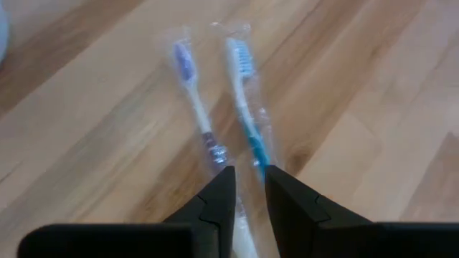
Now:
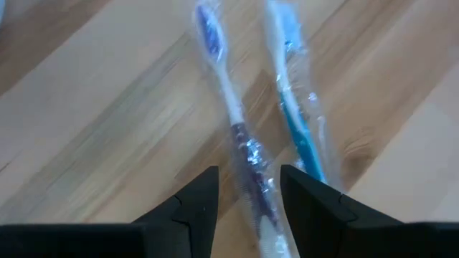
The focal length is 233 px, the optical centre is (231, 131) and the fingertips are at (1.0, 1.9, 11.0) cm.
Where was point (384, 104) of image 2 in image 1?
[317, 115]
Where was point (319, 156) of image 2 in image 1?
[269, 156]
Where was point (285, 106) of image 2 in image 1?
[242, 118]
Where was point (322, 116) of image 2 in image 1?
[270, 125]
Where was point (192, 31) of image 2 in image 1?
[168, 61]
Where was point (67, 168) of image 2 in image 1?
[63, 174]
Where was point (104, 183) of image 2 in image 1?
[97, 186]
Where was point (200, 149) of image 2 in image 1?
[178, 153]
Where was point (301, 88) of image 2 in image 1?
[255, 104]
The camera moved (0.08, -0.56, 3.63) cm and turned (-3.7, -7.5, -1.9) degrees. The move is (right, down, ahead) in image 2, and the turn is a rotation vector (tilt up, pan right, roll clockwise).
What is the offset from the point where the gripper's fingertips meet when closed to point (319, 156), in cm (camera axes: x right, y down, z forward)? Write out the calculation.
Same point in image 1: (269, 156)
Lens distortion: small
With the camera's turn undone = (269, 156) rotated by (3.7, 7.5, 1.9) degrees = (300, 143)
Shift in x = 300 - 319 = -19 px
Pixels from centre = 300 - 231 = 69 px
Depth = (focal length × move right - pixels from centre × move ahead) / shift = (233 × 0.08 - 69 × 3.63) / (-19) = (18.64 - 250.47) / (-19) = -231.83 / (-19) = 12.2 cm
Right of the camera = (x - centre x) × depth / focal length = (319 - 231) × 12.2 / 233 = 4.6 cm
Down from the camera = (y - centre y) × depth / focal length = (156 - 131) × 12.2 / 233 = 1.3 cm
From the fingertips = (right, down, depth) - fingertips = (4.6, 1.3, 12.2) - (1.0, 1.9, 11.0) = (3.6, -0.6, 1.2) cm
Between the fingers? maybe
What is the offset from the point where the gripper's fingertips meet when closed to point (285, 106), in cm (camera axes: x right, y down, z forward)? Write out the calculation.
Same point in image 1: (242, 118)
Lens distortion: small
With the camera's turn undone = (242, 118) rotated by (3.7, 7.5, 1.9) degrees = (274, 103)
Shift in x = 274 - 285 = -11 px
Pixels from centre = 274 - 231 = 43 px
Depth = (focal length × move right - pixels from centre × move ahead) / shift = (233 × 0.08 - 43 × 3.63) / (-11) = (18.64 - 156.09) / (-11) = -137.45 / (-11) = 12.5 cm
Right of the camera = (x - centre x) × depth / focal length = (285 - 231) × 12.5 / 233 = 2.9 cm
Down from the camera = (y - centre y) × depth / focal length = (106 - 131) × 12.5 / 233 = -1.3 cm
From the fingertips = (right, down, depth) - fingertips = (2.9, -1.3, 12.5) - (1.0, 1.9, 11.0) = (1.9, -3.2, 1.5) cm
Between the fingers? no
